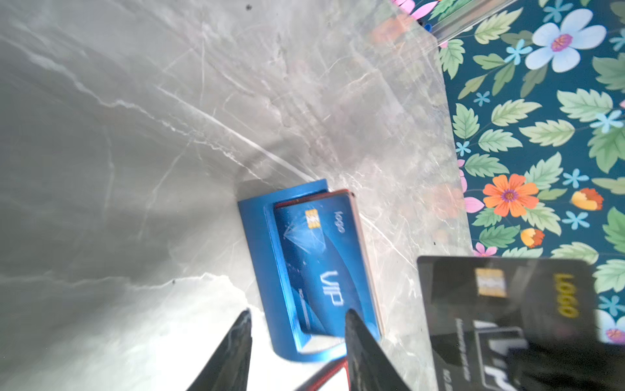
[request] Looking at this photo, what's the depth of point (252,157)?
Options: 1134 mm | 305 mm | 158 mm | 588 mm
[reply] 158 mm
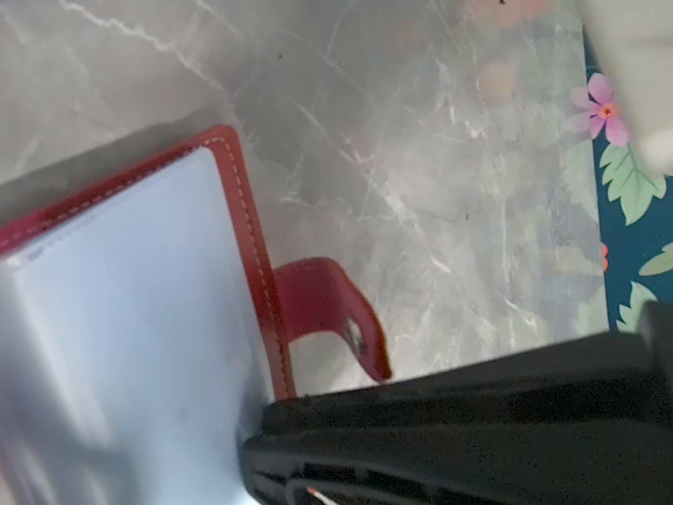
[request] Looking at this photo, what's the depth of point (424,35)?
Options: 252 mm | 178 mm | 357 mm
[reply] 252 mm
